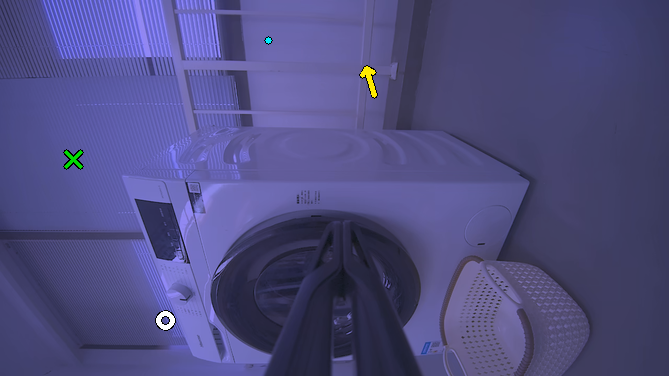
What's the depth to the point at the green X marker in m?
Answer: The distance between the lens and the point at the green X marker is 1.196 m.
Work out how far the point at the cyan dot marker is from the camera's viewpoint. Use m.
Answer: The point at the cyan dot marker is at a depth of 1.086 m.
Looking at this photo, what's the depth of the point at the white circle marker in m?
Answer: The scene depth at the point at the white circle marker is 1.673 m.
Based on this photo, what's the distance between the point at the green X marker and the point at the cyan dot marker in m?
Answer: The direct distance between the point at the green X marker and the point at the cyan dot marker works out to 1.108 m.
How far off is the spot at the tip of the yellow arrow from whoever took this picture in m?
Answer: As far as I can tell, the spot at the tip of the yellow arrow is 1.123 m from the camera.
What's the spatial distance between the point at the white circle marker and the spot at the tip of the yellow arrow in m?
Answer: The distance of the point at the white circle marker from the spot at the tip of the yellow arrow is about 1.969 m.
